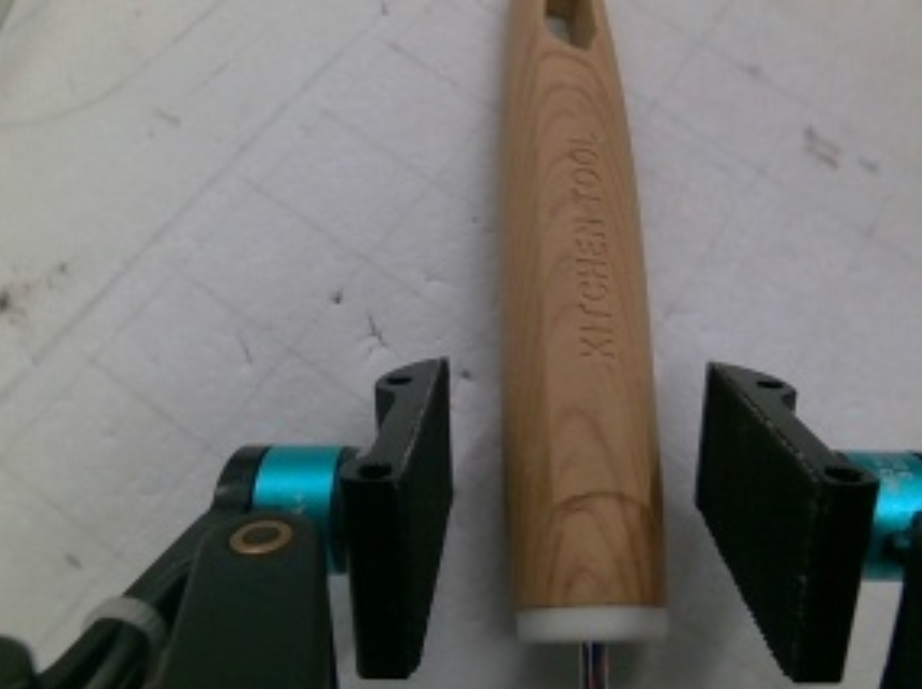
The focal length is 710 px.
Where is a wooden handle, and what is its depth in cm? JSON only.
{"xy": [583, 515], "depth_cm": 8.9}
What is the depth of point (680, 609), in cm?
10.6
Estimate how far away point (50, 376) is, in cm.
10.9
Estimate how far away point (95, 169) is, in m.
0.12
